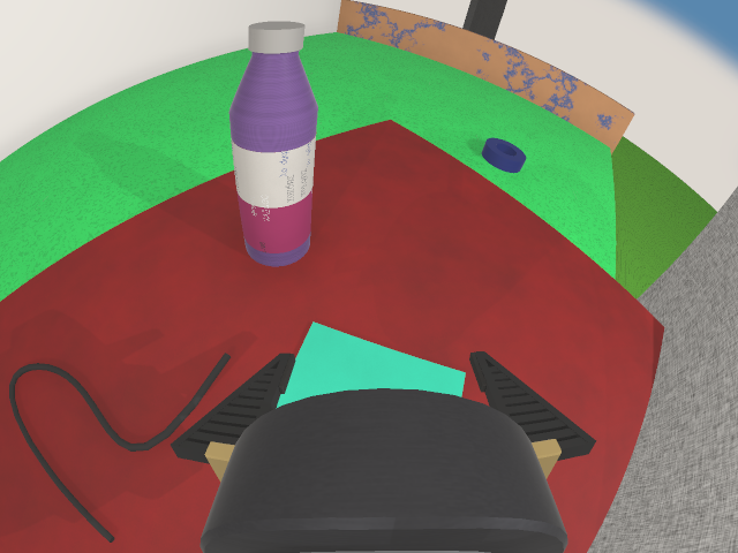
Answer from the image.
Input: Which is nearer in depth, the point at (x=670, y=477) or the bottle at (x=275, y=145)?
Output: the bottle at (x=275, y=145)
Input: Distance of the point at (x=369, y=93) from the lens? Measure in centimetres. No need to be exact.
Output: roughly 50 cm
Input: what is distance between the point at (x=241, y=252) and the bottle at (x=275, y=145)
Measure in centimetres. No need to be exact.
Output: roughly 11 cm
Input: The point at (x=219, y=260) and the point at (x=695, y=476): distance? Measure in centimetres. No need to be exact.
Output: roughly 70 cm
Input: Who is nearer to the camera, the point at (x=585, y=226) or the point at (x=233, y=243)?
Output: the point at (x=233, y=243)
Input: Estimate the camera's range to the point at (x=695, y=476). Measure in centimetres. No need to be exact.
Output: roughly 27 cm
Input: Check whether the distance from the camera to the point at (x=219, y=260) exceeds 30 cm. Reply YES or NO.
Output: NO
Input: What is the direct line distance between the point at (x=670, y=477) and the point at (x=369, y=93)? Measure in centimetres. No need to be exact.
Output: roughly 84 cm
